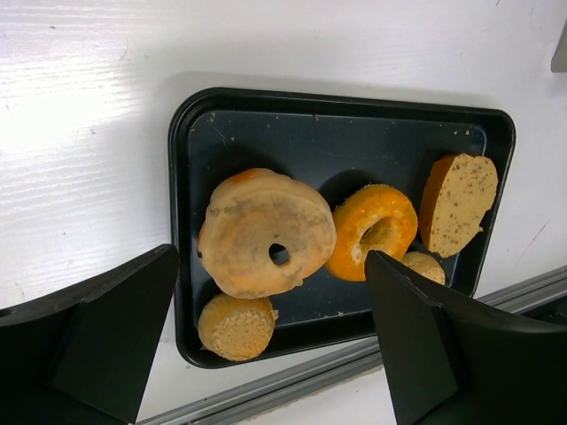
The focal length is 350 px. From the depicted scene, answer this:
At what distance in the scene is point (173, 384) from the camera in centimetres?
33.1

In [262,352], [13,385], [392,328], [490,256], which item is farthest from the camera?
[490,256]

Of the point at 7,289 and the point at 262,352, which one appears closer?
the point at 7,289

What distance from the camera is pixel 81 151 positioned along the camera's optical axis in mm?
240

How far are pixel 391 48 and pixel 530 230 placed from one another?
320 millimetres

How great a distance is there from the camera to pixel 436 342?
0.275 ft

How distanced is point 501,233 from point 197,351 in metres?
0.384

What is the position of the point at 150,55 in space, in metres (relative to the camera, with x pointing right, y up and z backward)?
(-0.091, 0.110, -0.236)

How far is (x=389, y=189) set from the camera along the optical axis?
31.4cm

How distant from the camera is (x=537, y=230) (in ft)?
1.492

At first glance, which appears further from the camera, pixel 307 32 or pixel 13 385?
pixel 307 32

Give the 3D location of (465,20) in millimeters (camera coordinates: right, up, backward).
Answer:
(167, 179, -315)

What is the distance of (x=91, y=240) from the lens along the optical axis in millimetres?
261

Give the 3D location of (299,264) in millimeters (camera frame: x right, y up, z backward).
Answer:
(13, -40, -286)

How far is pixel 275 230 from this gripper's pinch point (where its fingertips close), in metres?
0.110

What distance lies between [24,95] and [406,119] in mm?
300

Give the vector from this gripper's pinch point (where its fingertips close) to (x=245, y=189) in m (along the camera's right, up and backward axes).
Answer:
(-0.020, 0.035, -0.096)

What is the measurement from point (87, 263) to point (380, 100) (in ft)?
0.873

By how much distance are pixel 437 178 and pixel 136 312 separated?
0.317 meters

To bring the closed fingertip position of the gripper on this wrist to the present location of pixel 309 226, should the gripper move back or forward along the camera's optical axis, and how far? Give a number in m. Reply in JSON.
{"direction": "forward", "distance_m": 0.118}

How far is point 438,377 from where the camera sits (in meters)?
0.082

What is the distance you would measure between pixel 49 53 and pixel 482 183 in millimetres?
385

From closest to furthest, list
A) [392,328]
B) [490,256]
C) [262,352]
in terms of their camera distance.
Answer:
1. [392,328]
2. [262,352]
3. [490,256]

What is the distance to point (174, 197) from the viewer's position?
252 millimetres

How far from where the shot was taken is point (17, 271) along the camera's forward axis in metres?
0.250

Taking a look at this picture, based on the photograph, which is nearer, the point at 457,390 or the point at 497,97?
the point at 457,390

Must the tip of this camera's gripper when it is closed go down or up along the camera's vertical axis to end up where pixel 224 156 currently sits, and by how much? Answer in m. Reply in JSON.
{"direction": "up", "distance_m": 0.064}
